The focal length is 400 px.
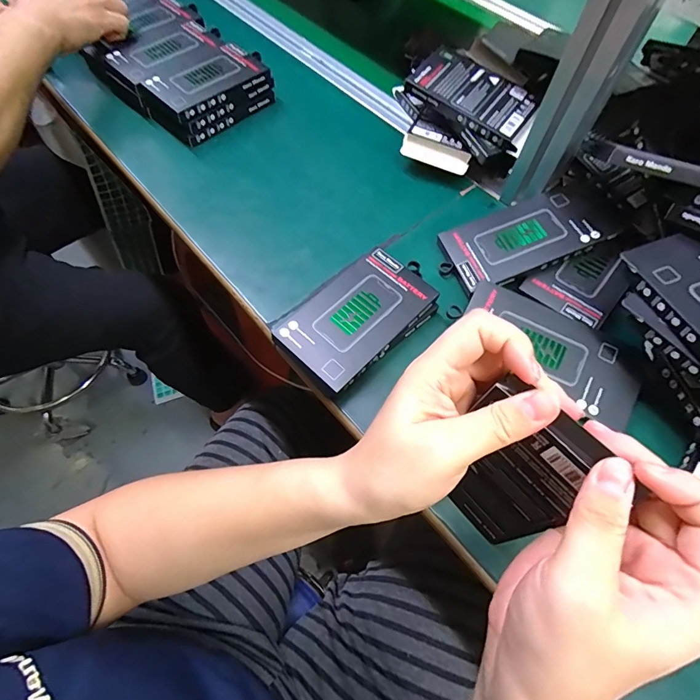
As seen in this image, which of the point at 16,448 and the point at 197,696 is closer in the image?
the point at 197,696

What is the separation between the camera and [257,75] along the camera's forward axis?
19.14 inches

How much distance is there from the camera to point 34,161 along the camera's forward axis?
671mm

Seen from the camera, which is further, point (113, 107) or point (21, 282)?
point (21, 282)

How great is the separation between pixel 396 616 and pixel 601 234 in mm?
420

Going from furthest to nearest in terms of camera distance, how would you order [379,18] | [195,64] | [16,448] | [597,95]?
[16,448] > [379,18] > [195,64] > [597,95]

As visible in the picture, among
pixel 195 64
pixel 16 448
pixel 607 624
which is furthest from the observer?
pixel 16 448

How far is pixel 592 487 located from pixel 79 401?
1.165 meters

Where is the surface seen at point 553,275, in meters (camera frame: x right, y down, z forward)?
(0.193, -0.070, 0.383)

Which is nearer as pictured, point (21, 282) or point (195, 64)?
point (195, 64)

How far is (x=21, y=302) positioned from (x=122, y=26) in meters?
0.421

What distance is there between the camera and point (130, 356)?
1102mm

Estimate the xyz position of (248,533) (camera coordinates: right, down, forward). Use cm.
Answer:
(-6.2, 11.3, 24.7)

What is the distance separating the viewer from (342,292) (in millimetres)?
358

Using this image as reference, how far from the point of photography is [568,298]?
37.4cm

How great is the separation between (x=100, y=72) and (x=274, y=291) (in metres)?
0.422

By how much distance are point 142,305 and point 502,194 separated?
594mm

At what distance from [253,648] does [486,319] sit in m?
0.419

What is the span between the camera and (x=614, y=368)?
33.7cm

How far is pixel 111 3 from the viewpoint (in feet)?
1.559

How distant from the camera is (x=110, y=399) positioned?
1053 mm

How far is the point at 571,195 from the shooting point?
399 millimetres

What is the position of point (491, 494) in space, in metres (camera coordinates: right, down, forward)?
(0.099, 0.101, 0.283)
